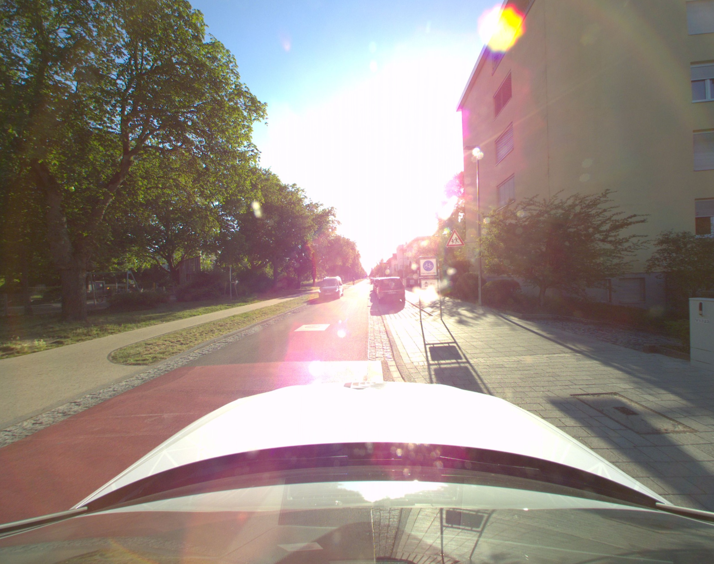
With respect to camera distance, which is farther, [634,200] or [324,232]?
[324,232]

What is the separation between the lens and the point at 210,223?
46.4ft

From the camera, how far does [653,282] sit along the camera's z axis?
11.1 m

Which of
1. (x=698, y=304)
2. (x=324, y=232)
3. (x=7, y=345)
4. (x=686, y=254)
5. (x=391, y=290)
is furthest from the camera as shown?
(x=324, y=232)

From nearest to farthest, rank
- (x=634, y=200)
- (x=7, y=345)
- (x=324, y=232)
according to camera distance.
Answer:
1. (x=7, y=345)
2. (x=634, y=200)
3. (x=324, y=232)

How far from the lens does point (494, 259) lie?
10.3m

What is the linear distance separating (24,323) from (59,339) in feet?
14.4

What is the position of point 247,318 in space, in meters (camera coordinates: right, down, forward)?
(-5.04, 1.64, 11.79)

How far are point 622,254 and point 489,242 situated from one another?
6.10 metres

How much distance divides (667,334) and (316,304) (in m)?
15.7

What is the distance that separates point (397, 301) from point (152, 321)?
12.4 meters

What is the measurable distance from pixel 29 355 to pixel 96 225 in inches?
220

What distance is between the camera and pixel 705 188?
1085 cm

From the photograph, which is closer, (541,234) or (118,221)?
(541,234)

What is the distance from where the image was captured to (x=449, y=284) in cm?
2067

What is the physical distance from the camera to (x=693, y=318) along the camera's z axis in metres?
3.92

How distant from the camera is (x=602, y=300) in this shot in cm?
1146

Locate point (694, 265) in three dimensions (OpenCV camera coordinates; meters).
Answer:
(11.25, -0.51, 9.04)

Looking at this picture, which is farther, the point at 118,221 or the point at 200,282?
the point at 200,282

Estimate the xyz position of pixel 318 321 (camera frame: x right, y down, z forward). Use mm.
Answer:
(-1695, 1570, 10330)

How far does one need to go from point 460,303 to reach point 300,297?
13922 millimetres

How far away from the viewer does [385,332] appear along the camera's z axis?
8017 mm

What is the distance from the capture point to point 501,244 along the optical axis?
980cm
